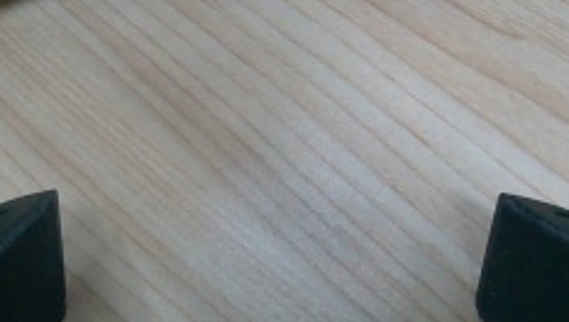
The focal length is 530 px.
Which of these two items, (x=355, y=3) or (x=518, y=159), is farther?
(x=355, y=3)

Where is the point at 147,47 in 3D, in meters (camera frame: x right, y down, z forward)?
(-0.034, -0.028, 0.131)

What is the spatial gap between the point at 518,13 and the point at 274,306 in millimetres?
102

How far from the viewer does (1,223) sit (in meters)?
0.07

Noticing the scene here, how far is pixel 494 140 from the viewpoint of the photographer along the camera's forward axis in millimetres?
126

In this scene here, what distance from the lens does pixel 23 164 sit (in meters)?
0.11

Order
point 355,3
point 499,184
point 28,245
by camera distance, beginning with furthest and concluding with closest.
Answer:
point 355,3, point 499,184, point 28,245

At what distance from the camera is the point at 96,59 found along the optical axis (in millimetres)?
128

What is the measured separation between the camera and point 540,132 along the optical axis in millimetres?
128

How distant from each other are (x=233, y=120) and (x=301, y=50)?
0.090 ft

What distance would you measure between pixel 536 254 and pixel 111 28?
10.7cm

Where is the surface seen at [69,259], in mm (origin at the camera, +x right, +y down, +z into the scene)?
(-43, 20, 100)

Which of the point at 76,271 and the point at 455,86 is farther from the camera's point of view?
the point at 455,86

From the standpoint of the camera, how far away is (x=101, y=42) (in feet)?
0.43

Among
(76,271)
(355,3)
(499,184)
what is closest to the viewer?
(76,271)

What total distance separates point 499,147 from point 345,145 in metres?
0.03

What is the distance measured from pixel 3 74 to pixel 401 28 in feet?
0.33

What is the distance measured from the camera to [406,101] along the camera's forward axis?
13.0 cm

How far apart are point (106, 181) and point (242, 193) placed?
2.9 cm

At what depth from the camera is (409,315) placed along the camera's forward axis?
0.10 metres

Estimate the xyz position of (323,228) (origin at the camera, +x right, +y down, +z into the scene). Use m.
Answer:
(0.008, 0.014, 0.109)

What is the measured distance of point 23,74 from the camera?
0.12 meters

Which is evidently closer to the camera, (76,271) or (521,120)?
(76,271)
